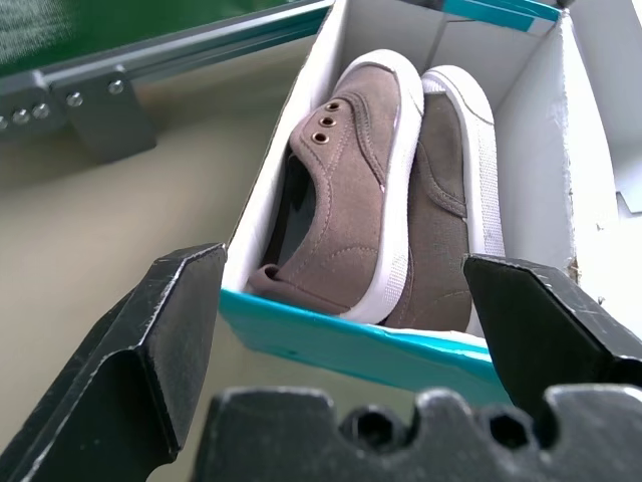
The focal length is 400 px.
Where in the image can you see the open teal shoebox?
(331, 346)

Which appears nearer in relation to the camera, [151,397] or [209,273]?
[151,397]

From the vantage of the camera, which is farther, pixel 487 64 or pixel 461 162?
pixel 487 64

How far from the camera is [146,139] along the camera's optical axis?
0.25m

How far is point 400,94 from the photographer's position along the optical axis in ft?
0.67

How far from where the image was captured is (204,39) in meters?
0.22

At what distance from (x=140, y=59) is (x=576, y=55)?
241 mm

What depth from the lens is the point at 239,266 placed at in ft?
0.43

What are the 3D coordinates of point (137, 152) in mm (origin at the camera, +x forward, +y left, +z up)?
(257, 120, 59)

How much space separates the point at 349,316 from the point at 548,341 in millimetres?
90

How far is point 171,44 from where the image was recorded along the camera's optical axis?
21.8 centimetres

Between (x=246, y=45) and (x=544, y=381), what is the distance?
0.775 ft

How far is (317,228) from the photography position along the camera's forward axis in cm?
15.5

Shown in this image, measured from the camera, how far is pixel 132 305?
0.07m

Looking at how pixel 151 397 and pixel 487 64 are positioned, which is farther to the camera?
pixel 487 64

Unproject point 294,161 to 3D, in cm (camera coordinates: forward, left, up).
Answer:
(18.1, 1.2, 3.7)

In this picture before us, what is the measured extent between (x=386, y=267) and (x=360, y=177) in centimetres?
4.2

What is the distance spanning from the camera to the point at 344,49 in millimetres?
266
